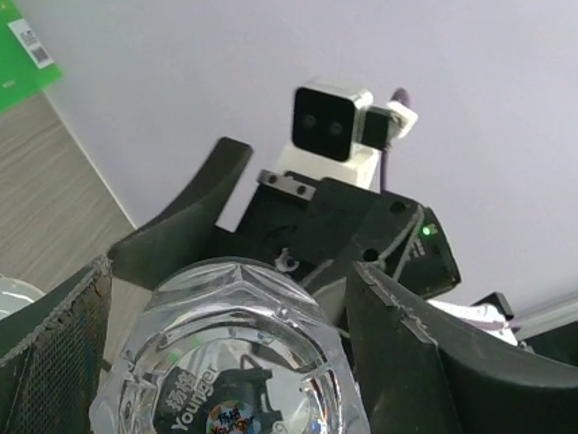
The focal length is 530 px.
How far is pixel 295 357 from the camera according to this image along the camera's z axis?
0.12 m

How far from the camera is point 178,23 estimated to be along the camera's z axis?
71.9cm

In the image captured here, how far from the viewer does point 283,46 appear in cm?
72.6

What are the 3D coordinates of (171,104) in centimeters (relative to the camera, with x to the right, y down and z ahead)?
(-17.4, -16.6, 76.7)

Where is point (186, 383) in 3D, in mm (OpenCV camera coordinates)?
(-24, 38, 120)

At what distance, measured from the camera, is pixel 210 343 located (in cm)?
12.2

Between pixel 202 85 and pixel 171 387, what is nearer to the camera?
pixel 171 387

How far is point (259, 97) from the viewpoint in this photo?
2.486 ft

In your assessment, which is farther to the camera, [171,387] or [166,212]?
[166,212]

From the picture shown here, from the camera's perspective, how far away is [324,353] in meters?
0.12

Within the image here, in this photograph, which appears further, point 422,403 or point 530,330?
point 530,330

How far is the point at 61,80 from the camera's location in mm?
742

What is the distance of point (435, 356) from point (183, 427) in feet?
0.21

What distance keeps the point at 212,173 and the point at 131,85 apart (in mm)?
523

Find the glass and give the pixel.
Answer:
(232, 399)

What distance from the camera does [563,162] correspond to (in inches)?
30.55

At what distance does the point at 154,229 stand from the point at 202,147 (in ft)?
1.84

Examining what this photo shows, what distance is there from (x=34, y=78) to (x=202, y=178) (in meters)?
0.51
